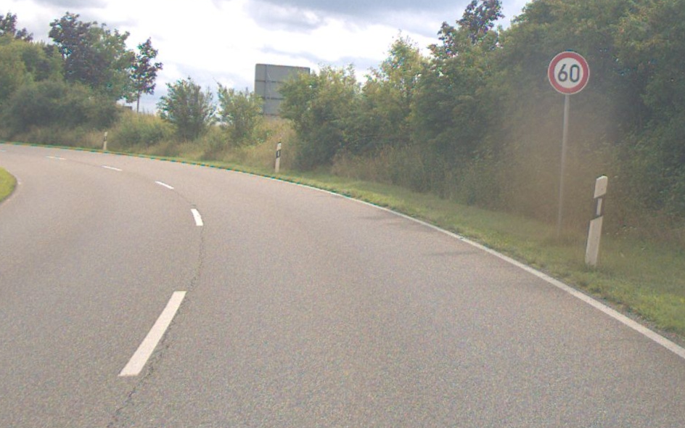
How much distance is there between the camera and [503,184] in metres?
25.5

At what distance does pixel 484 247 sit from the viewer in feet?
51.0

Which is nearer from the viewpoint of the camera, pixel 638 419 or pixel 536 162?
pixel 638 419

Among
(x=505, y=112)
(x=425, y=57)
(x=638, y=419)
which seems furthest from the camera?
(x=425, y=57)

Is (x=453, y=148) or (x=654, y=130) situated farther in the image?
(x=453, y=148)

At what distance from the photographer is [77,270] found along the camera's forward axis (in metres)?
13.3

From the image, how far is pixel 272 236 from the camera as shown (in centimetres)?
1724

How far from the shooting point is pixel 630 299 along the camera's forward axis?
1037 centimetres

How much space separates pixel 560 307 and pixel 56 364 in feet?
14.5

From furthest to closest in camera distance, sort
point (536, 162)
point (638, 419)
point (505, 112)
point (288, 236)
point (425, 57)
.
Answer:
point (425, 57)
point (505, 112)
point (536, 162)
point (288, 236)
point (638, 419)

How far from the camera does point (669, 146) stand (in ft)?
66.0

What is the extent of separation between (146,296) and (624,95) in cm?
1391

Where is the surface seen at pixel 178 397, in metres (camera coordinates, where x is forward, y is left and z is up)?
(6.91, 0.93, -1.00)

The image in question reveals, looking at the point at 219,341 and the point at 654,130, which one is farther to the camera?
the point at 654,130

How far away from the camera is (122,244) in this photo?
16.3m

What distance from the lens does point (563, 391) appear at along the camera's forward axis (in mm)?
7061

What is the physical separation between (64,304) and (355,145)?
98.3 ft

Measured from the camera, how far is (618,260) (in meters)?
14.3

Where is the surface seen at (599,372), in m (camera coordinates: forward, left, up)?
(7.49, -1.64, -0.97)

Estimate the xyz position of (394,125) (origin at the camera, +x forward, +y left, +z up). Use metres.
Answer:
(38.17, -1.70, 2.74)

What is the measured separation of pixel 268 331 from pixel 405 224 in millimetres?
10395

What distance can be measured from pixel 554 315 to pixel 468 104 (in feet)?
67.1

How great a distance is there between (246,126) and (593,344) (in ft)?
155
